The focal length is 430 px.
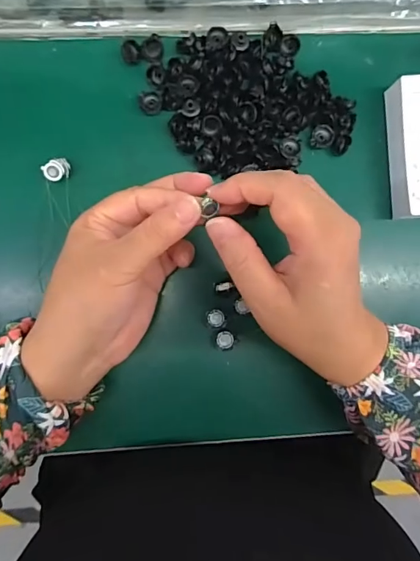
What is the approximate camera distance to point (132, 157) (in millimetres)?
318

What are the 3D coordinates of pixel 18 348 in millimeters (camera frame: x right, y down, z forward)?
(-105, 37, 235)

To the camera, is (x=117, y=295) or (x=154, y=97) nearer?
(x=117, y=295)

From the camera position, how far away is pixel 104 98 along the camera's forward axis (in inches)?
12.51

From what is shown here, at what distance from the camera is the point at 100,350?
240 mm

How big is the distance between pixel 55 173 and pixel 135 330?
5.10 inches

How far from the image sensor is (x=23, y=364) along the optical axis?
0.756ft

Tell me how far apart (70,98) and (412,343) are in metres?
0.292

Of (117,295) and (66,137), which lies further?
(66,137)

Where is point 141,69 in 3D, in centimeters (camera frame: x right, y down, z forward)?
(-5.0, -15.4, 31.4)

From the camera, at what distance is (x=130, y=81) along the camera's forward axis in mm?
315

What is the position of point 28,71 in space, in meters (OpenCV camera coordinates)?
(-0.134, -0.154, 0.316)

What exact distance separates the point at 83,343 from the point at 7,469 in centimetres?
9.6

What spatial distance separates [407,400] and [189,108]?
24.0 centimetres

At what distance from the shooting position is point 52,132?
319 mm

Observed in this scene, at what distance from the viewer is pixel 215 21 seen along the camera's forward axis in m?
0.313

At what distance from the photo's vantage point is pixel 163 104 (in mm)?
309

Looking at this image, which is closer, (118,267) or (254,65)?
(118,267)

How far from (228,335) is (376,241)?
0.135m

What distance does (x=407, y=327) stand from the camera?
28.1 centimetres
